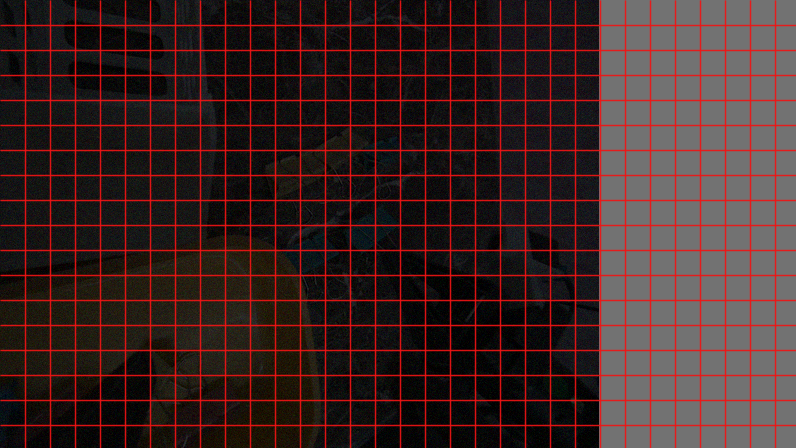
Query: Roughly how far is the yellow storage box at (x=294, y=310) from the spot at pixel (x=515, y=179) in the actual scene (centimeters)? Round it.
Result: 50 centimetres
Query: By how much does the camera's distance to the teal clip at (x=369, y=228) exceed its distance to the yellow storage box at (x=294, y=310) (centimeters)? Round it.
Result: 10 centimetres
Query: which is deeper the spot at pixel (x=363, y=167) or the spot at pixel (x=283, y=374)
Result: the spot at pixel (x=363, y=167)
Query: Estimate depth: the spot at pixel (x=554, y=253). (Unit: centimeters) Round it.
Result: 25 centimetres
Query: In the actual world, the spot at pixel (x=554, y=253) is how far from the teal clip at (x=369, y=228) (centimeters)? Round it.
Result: 15 centimetres
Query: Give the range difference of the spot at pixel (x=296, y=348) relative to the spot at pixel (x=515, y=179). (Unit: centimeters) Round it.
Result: -30 centimetres
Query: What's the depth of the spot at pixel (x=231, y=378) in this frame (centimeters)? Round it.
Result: 20 centimetres
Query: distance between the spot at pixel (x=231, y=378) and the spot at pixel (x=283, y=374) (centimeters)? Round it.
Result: 4 centimetres
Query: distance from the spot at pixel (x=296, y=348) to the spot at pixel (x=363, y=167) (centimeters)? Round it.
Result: 18 centimetres
